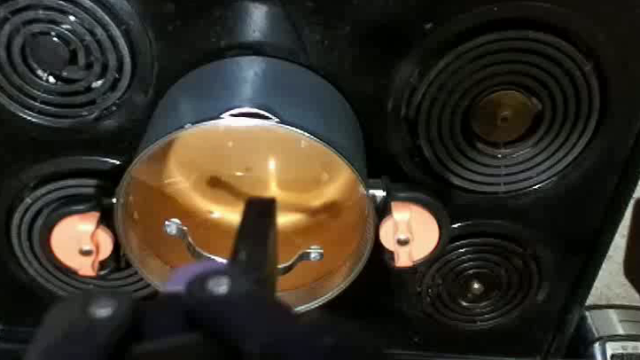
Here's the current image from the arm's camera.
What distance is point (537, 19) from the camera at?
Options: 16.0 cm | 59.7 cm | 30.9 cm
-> 59.7 cm
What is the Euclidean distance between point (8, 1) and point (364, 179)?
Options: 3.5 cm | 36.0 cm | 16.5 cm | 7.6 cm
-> 36.0 cm
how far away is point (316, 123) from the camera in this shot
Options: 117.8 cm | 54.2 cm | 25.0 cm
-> 54.2 cm
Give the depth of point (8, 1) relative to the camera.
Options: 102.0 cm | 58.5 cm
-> 58.5 cm
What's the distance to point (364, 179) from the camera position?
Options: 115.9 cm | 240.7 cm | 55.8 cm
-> 55.8 cm
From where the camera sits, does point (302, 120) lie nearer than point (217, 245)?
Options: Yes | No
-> Yes
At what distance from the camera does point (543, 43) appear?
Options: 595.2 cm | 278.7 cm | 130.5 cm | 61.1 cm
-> 61.1 cm
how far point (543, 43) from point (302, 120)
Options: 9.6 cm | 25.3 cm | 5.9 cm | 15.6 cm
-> 25.3 cm
